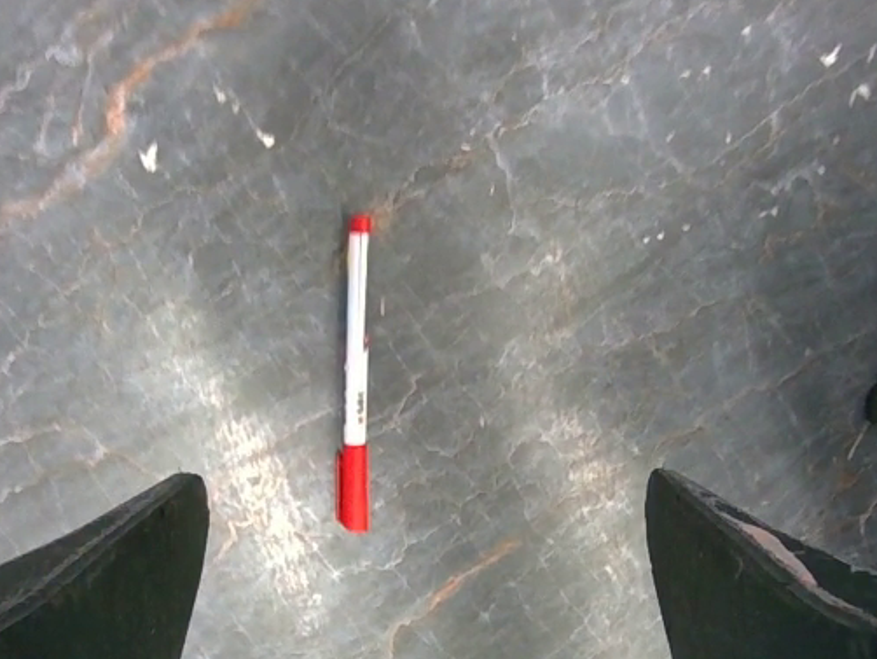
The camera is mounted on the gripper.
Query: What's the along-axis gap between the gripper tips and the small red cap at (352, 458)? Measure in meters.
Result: roughly 0.112 meters
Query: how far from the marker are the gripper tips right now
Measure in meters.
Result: roughly 0.190 meters
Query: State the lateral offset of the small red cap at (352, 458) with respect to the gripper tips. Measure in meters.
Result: left 0.033 meters
